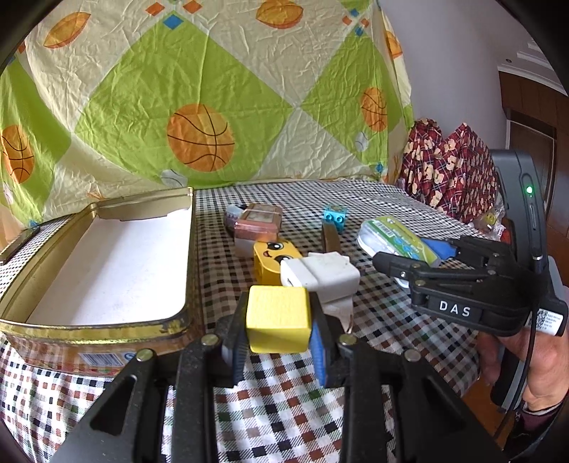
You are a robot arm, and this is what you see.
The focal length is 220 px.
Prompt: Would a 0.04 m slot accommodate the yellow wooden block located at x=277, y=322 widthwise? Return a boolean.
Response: True

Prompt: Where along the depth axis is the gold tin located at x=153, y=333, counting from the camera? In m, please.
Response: 0.088 m.

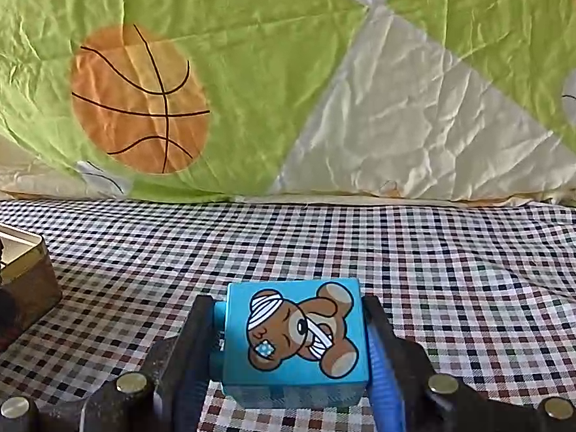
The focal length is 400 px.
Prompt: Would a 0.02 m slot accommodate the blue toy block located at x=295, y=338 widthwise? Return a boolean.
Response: False

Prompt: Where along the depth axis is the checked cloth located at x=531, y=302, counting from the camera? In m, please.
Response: 0.257 m.

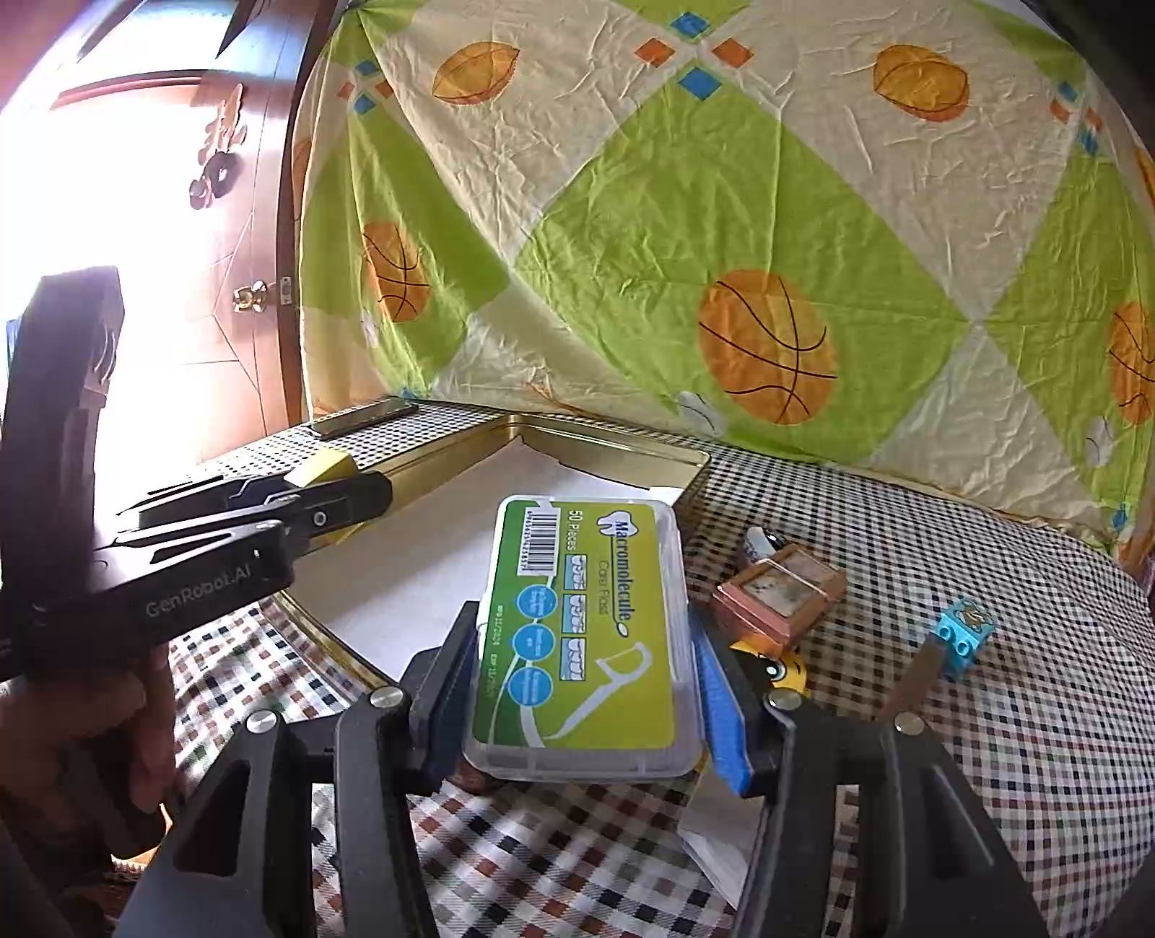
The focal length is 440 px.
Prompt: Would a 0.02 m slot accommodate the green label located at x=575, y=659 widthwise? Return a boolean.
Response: False

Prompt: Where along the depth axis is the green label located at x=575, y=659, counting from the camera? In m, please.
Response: 0.093 m.

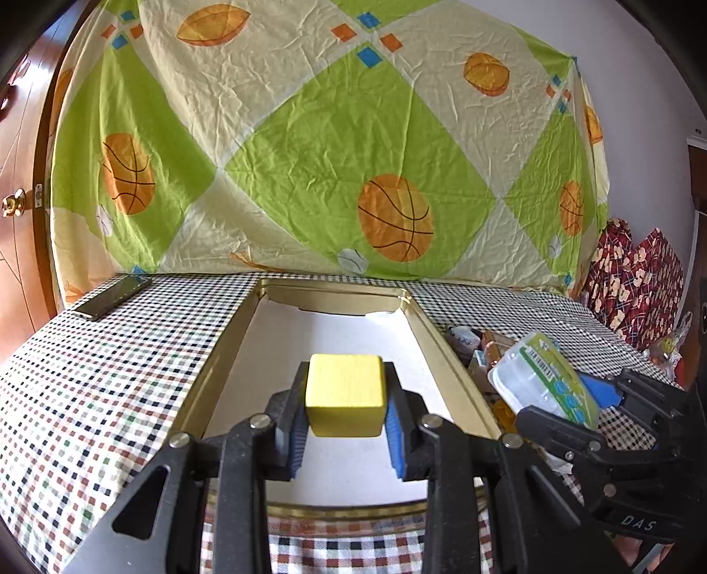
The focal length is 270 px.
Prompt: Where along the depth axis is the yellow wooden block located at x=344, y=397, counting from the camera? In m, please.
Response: 0.092 m.

